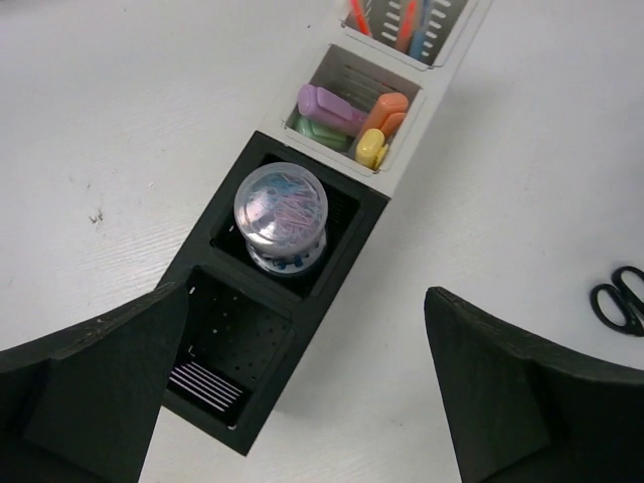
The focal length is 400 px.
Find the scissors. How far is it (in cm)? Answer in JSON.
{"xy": [629, 304], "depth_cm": 37.5}
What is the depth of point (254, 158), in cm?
27.3
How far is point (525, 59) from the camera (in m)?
0.427
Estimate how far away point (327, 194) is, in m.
0.278
